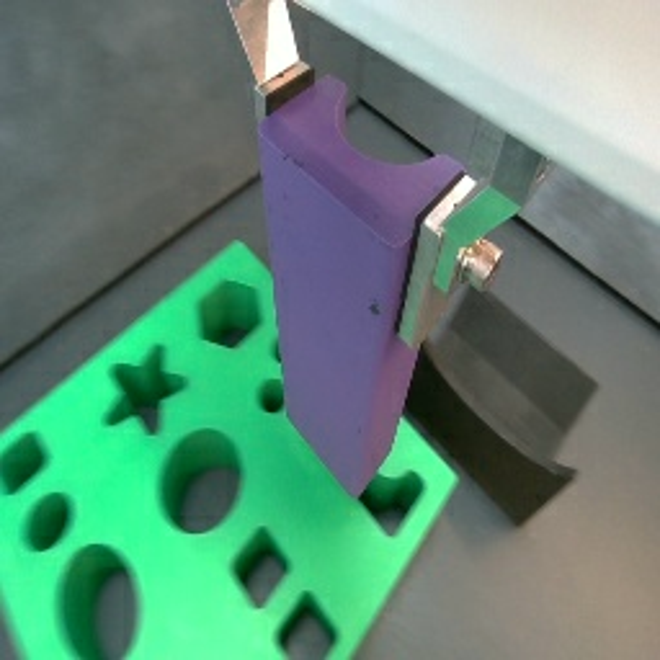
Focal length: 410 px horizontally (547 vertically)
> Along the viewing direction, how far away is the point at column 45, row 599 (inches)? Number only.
8.6
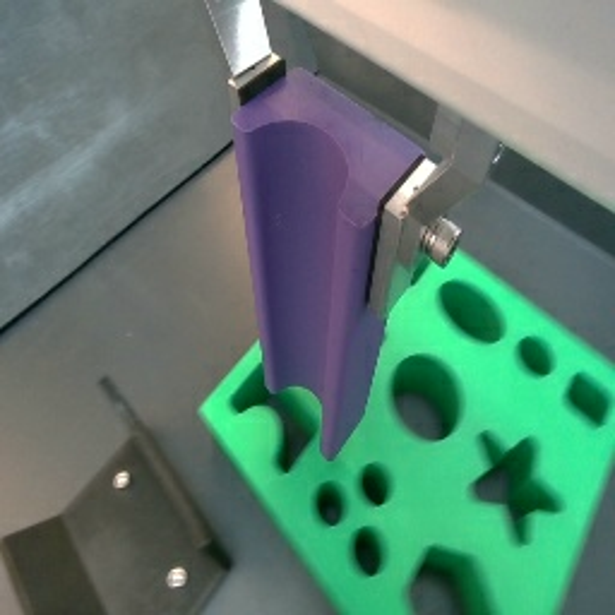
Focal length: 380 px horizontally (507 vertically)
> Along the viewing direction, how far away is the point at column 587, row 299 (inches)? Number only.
14.0
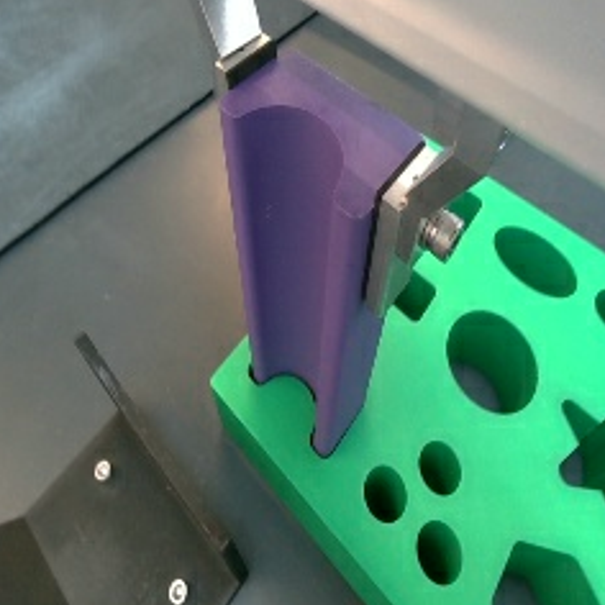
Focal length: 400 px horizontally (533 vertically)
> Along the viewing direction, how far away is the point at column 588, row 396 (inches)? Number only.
8.8
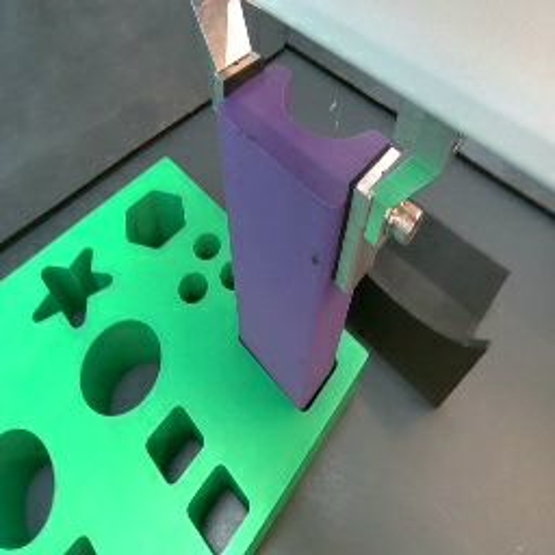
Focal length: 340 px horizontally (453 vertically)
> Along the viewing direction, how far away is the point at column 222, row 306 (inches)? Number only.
9.4
